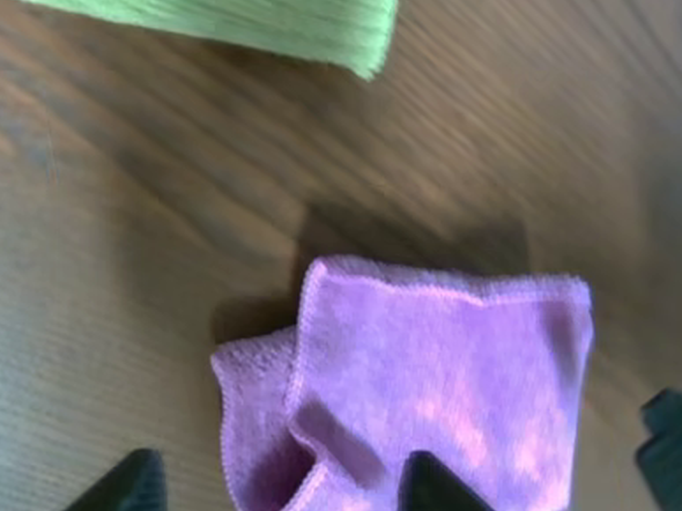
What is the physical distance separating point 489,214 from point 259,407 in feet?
0.512

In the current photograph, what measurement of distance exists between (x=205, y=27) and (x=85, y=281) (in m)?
0.098

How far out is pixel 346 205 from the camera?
0.255m

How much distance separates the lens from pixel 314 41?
0.214 metres

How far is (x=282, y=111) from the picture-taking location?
0.237 meters

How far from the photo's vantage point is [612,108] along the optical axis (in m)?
0.340

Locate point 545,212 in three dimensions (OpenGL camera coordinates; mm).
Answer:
(107, 23, -318)

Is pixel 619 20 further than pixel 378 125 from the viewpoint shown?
Yes

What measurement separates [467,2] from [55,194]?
20.9 cm

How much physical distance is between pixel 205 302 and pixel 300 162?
2.77 inches

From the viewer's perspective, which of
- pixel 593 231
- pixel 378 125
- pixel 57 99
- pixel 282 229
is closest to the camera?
pixel 57 99

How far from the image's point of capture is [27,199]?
18.8 centimetres

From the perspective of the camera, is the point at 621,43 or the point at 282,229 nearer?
the point at 282,229

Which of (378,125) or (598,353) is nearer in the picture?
(378,125)

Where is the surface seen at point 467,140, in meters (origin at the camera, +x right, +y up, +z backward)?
(0.060, 0.056, -0.288)

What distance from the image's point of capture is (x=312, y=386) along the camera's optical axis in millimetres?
214

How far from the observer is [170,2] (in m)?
0.179

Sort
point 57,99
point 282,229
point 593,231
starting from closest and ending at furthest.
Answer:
point 57,99 < point 282,229 < point 593,231

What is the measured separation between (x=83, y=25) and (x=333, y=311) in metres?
0.137

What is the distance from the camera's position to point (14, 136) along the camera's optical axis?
185mm

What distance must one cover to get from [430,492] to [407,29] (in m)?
0.232

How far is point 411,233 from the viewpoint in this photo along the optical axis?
274 millimetres

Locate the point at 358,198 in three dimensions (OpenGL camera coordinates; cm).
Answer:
(0.7, 2.5, -25.8)
